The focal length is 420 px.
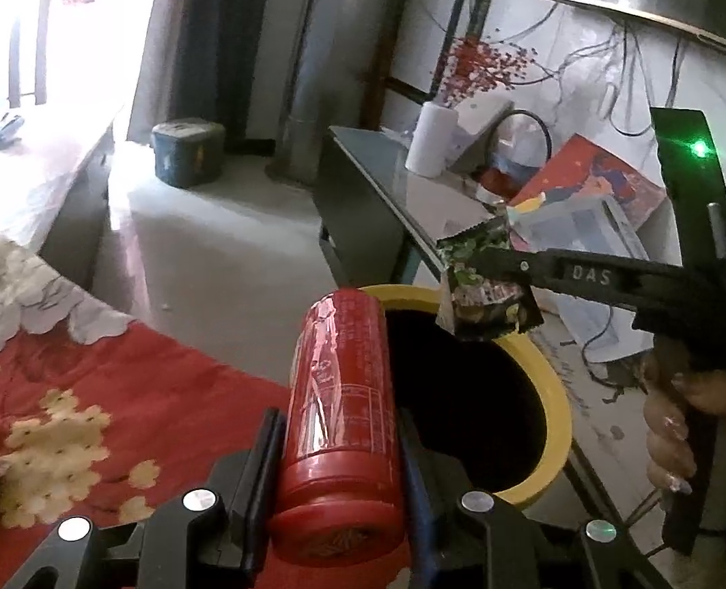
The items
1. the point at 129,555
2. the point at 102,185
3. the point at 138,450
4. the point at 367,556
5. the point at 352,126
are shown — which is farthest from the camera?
the point at 352,126

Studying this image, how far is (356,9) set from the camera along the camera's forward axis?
145.0 centimetres

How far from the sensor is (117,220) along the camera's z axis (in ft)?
4.45

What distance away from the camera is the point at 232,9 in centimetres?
149.1

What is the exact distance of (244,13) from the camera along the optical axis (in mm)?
1540

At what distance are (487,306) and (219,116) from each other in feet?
6.36

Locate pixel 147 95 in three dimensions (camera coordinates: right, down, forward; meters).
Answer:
(-0.976, -0.942, 1.602)

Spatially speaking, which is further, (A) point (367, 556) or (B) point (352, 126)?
(B) point (352, 126)

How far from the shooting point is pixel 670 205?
652mm

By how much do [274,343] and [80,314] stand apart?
849mm

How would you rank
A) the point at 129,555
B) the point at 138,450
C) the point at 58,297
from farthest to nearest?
the point at 58,297
the point at 138,450
the point at 129,555

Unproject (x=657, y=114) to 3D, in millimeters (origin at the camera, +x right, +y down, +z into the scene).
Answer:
(134, -83, 143)

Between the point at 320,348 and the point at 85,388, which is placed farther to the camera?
the point at 85,388

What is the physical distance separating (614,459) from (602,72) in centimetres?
82.9

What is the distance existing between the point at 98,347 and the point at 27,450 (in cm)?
8.3

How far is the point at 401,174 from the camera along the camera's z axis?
3.427 feet

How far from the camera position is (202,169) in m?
1.66

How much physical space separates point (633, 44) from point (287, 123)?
145.8 centimetres

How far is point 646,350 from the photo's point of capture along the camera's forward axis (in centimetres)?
59.3

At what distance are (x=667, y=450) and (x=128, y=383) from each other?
0.28 metres

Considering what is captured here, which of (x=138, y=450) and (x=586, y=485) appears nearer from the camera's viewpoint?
(x=138, y=450)

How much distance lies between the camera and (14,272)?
0.24 metres

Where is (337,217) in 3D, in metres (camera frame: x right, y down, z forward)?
(-0.073, -0.227, 1.221)
